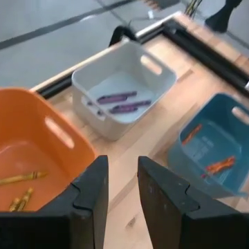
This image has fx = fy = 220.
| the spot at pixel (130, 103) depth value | 0.49 m. |
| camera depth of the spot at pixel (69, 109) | 0.45 m. |
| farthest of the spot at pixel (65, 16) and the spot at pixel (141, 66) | The spot at pixel (65, 16). |
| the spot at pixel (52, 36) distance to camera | 1.81 m. |
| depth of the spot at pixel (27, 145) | 0.37 m. |
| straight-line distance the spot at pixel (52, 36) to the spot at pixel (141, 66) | 1.56 m. |
